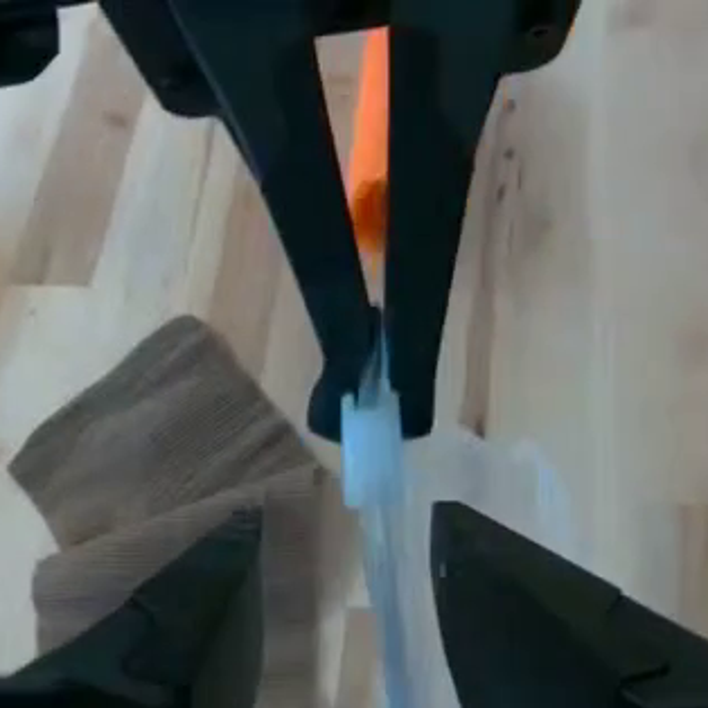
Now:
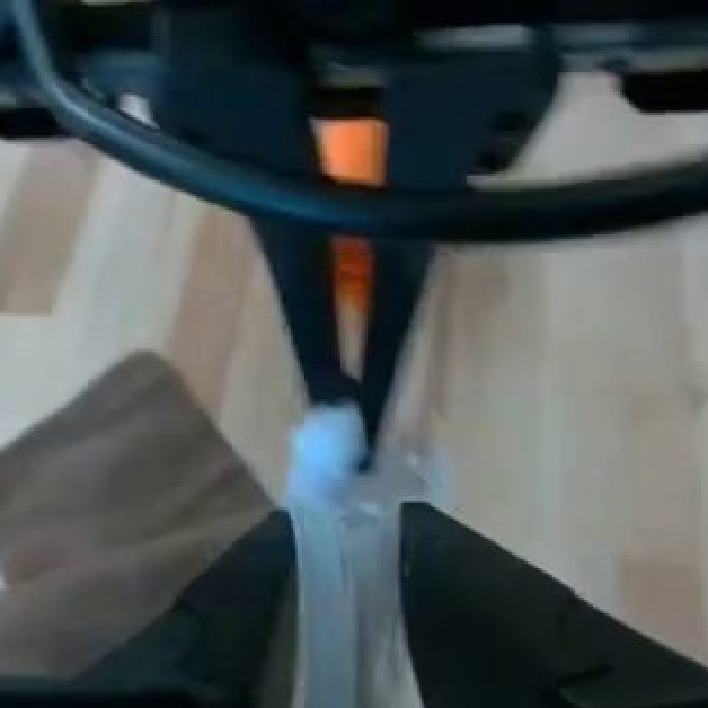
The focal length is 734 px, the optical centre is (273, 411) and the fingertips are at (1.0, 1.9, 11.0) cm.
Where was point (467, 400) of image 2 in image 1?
[513, 344]
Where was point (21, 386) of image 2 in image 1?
[66, 356]
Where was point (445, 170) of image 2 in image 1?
[471, 82]
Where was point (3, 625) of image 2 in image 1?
[55, 589]
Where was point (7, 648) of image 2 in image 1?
[61, 610]
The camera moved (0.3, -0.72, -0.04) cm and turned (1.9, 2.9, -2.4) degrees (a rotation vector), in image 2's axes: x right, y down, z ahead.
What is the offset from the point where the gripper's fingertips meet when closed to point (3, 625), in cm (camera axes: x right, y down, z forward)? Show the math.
Match in image 1: (55, 589)
Lens distortion: small, but the point shifts too little to triangulate reliably
Depth by eye ~ 25.0 cm
Right of the camera ~ -9.3 cm
Down from the camera ~ 7.4 cm
Offset = (right, down, depth) - fingertips = (-9.3, 7.4, 25.0) - (1.0, 1.9, 11.0) = (-10.3, 5.5, 14.0) cm
If I closed now, would that point be between the fingertips? no
